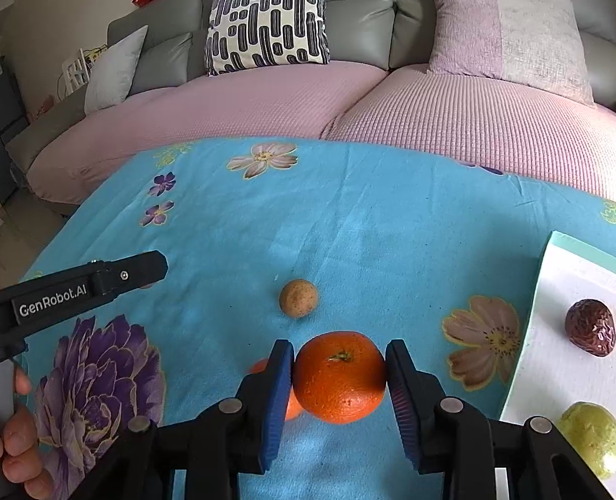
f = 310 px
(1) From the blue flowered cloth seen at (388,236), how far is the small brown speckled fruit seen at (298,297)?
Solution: approx 9 cm
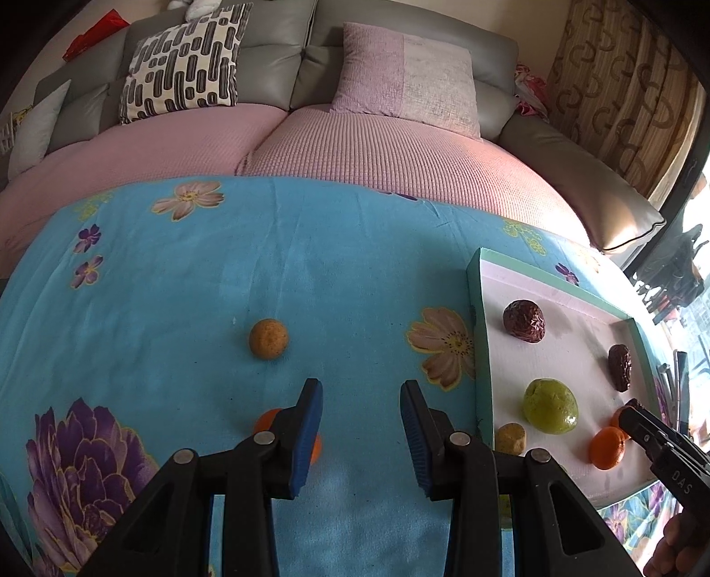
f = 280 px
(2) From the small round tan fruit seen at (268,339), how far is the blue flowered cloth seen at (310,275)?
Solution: approx 7 cm
